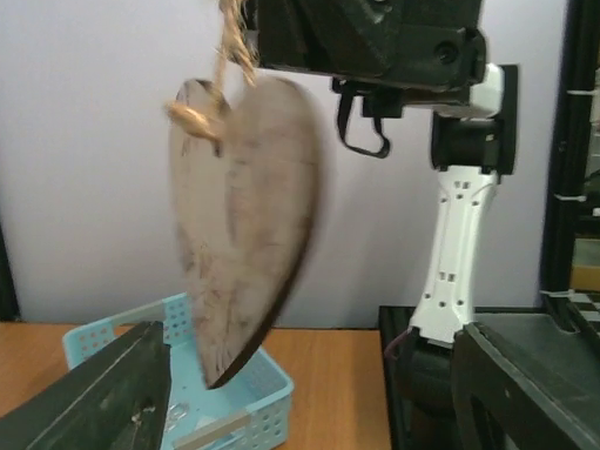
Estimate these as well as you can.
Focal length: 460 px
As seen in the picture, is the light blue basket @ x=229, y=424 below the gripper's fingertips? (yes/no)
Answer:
Yes.
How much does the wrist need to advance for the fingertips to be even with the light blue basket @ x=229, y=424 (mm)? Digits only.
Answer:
254
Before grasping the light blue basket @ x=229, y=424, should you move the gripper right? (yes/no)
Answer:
No.
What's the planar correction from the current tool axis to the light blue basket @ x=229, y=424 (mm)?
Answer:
left 83 and down 352
